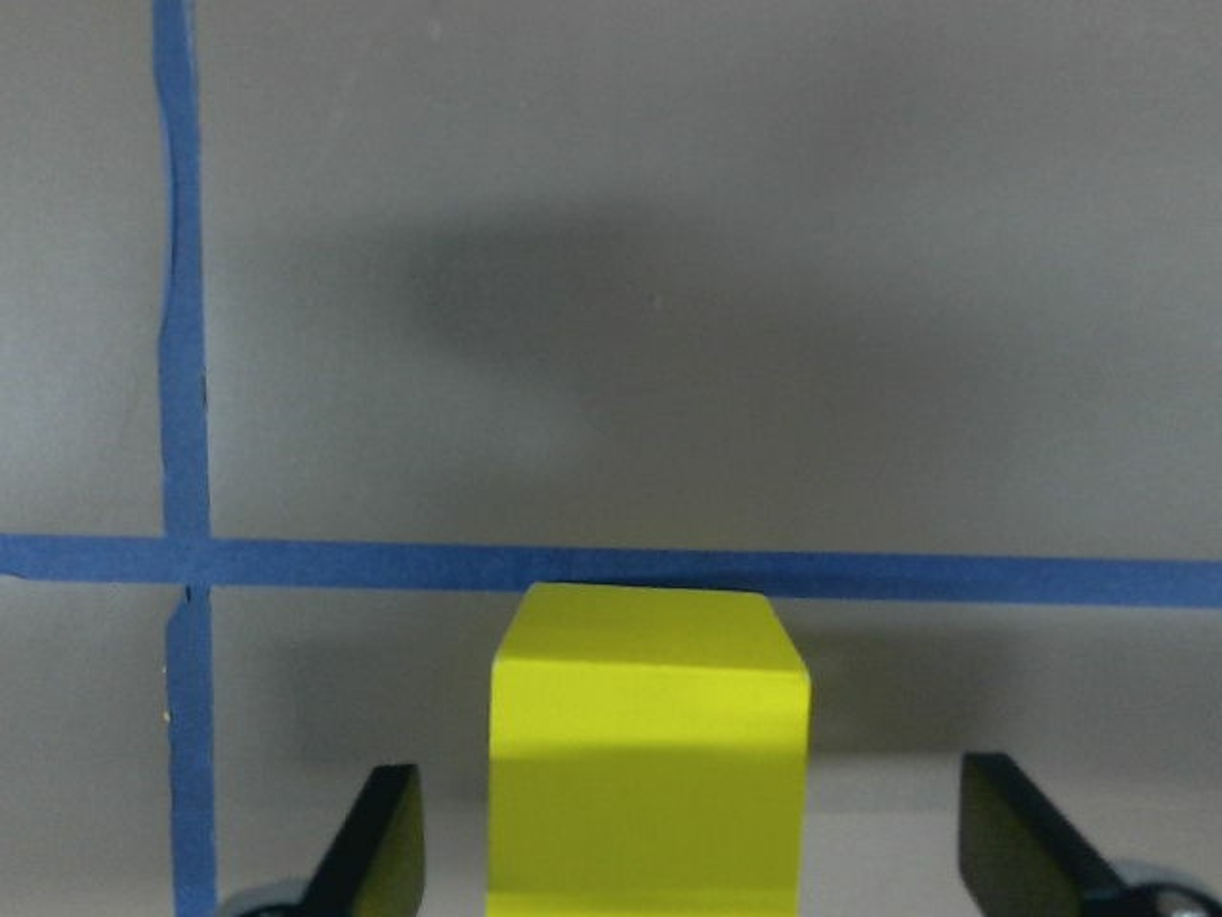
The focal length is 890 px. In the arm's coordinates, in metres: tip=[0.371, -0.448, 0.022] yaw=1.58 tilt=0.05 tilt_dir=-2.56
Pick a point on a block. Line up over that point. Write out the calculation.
Block: pixel (652, 707)
Spot straight below the gripper: (684, 779)
Gap right in the picture ≈ -0.006 m
Gap up in the picture ≈ 0.023 m
Picture right, in the arm's axes = (cos(yaw), sin(yaw)) = (cos(1.58), sin(1.58)) = (-0.009, 1.000)
Picture up, in the arm's axes = (-sin(yaw), cos(yaw)) = (-1.000, -0.009)
Move = gap right × picture right + gap up × picture up = -0.006 × (-0.009, 1.000) + 0.023 × (-1.000, -0.009) = (-0.023, -0.006) m
Goal = tip + move = (0.371, -0.448) + (-0.023, -0.006) = (0.348, -0.454) m
Distance to move = √((-0.023)² + (-0.006)²) = 0.024 m
Already lined up (within 0.02 m)? 0.024 ≥ 0.02, so no
